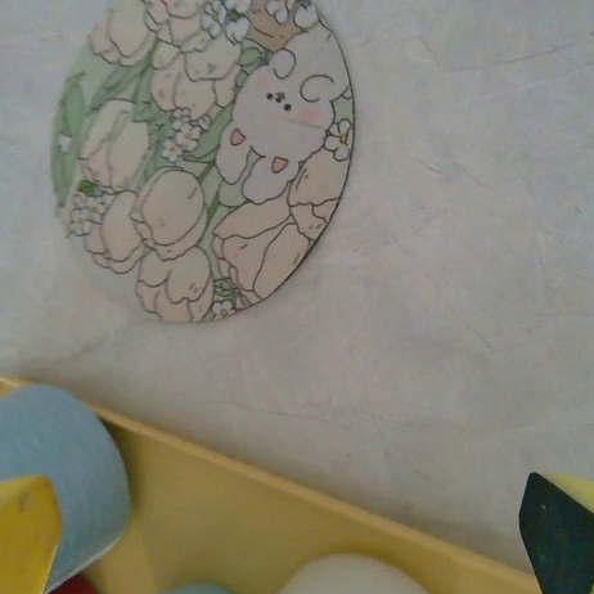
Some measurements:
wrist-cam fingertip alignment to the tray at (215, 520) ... 3.5 centimetres to the left, 13.1 centimetres down.
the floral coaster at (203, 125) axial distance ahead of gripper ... 19.6 centimetres.
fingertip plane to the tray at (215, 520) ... 11.0 centimetres.
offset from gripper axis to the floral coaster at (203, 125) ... 4.1 centimetres to the left, 4.4 centimetres up.
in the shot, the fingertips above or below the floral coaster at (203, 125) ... Below.
